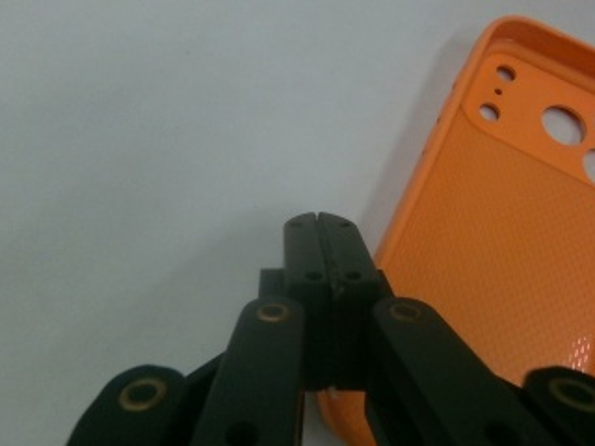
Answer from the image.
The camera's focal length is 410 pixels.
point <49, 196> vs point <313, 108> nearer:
Point <49, 196>
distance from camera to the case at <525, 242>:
4.7 inches
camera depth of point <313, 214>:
3.5 inches
